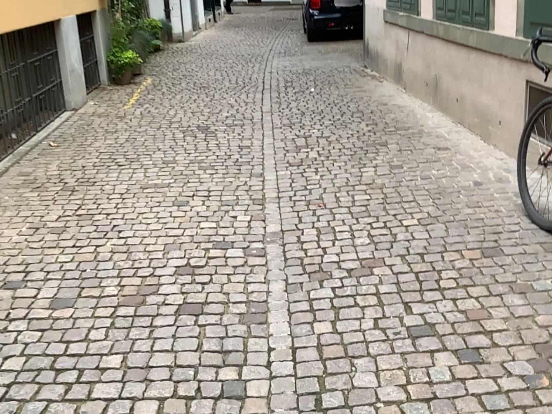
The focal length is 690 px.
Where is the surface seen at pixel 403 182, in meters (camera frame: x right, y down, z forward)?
(0.88, -0.17, 4.78)

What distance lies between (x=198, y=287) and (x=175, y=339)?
50cm

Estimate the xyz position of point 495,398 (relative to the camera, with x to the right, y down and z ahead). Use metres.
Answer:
(0.76, 0.66, 2.43)

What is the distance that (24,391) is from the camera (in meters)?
2.61

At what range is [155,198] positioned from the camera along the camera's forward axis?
184 inches

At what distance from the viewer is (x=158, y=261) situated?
371cm

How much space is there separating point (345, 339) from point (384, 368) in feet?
0.88

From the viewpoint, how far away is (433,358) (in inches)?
106

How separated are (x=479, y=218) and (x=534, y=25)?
1.37 meters

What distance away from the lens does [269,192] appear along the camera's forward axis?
4.73 meters

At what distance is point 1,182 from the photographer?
500 centimetres

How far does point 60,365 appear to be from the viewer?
9.07ft

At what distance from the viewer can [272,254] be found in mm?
3748

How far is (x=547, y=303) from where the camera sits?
3048 millimetres

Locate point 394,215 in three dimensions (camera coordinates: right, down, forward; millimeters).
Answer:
(711, 49, 4188)

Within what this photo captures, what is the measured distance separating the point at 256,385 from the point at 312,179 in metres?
2.51

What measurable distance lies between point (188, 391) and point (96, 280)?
1123mm
